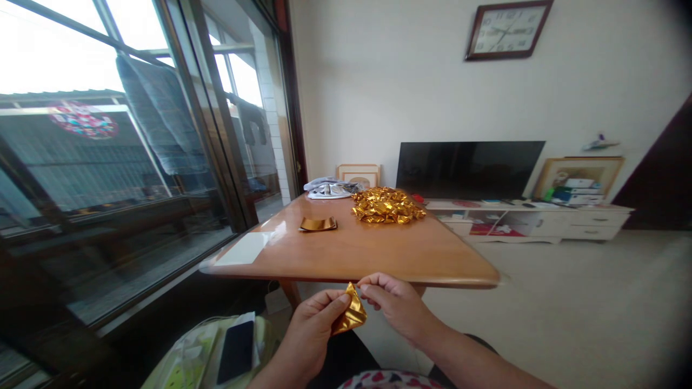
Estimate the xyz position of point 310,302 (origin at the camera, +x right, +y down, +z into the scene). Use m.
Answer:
(-0.060, 0.223, 0.281)

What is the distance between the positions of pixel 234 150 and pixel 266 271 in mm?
772

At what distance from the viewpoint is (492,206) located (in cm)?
175.5

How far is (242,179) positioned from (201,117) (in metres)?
0.384

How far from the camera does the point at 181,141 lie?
1494 mm

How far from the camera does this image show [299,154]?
1.662 m

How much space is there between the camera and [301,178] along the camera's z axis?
1763mm

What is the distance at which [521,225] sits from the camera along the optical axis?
1862mm

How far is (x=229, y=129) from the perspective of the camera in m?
0.808

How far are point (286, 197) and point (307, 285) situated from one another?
1.298 meters

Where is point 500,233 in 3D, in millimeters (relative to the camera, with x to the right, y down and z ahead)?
(1602, 470, 1808)

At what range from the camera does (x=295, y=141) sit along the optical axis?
1598mm

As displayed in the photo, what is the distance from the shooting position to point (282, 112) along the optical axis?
60.29 inches

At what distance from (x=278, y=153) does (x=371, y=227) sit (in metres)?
1.461

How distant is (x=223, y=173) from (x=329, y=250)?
0.788m

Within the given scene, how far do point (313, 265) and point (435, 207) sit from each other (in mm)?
1585

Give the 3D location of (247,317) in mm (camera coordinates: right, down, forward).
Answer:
(-356, 553, 612)

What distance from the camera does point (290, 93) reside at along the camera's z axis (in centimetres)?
142.9
